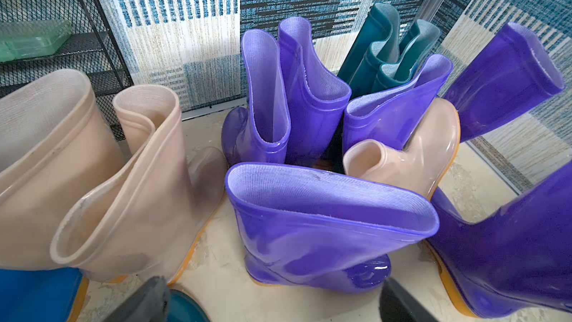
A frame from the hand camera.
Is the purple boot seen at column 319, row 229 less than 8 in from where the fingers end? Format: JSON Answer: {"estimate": true}
